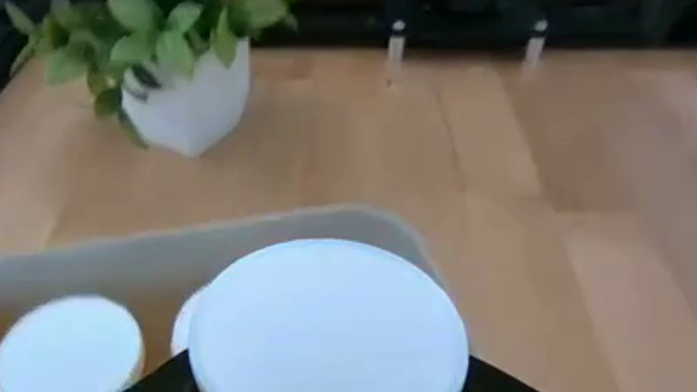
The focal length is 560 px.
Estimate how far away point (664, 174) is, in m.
0.321
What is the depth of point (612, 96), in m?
0.382
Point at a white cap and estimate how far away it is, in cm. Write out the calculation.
Location: (328, 347)
Edge pixels: (189, 356), (467, 356)
Size in pixels = 467 - 189 = 278 px
Physical size: about 4.4 cm
Distance from the camera = focal length * physical size / size in pixels = 560 * 4.4 / 278 = 8.9 cm
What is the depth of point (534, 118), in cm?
36.7
